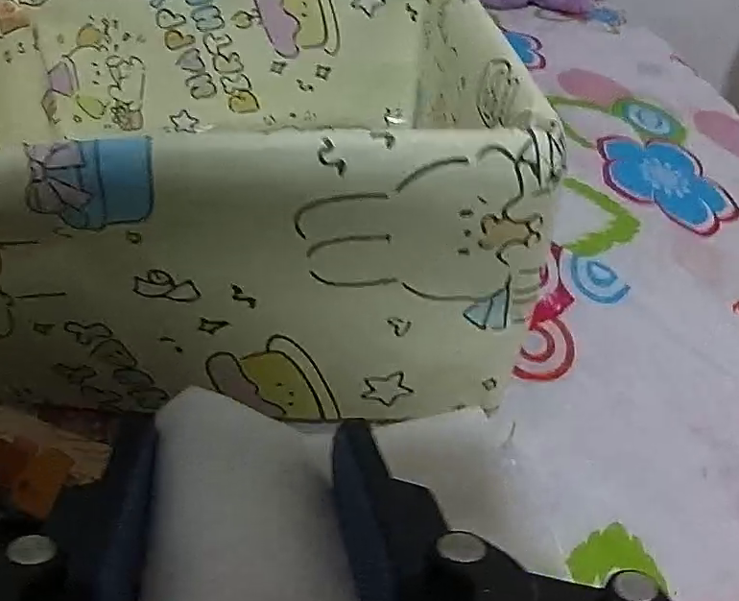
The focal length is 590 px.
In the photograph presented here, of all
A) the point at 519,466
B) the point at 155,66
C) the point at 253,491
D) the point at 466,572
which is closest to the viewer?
the point at 466,572

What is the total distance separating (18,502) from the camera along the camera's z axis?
0.12m

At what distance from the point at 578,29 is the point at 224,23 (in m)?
0.33

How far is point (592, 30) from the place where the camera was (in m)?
0.43

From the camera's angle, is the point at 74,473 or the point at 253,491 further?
the point at 74,473

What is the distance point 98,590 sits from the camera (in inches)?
2.59

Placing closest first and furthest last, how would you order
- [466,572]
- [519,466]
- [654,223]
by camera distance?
1. [466,572]
2. [519,466]
3. [654,223]

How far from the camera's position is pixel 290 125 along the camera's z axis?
0.25m

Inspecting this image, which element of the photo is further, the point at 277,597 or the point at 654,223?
the point at 654,223

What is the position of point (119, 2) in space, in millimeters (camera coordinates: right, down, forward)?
(-99, -126, 208)

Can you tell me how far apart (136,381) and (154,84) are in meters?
0.14

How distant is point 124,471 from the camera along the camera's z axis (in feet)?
0.30

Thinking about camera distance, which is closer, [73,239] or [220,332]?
[73,239]

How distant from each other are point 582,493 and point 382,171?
0.379 feet

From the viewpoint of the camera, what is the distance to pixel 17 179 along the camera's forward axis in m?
0.10

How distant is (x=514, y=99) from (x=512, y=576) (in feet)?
0.32

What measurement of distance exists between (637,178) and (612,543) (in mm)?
192

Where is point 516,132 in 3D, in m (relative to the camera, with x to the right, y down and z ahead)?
(0.029, -0.032, 0.109)

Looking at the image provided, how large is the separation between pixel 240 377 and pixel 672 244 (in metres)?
0.20

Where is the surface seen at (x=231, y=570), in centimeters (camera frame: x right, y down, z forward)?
(-2.1, 4.6, 9.0)

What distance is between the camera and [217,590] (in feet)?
0.28

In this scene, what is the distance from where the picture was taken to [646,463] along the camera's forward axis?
0.17 metres

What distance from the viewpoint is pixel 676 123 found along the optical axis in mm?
323
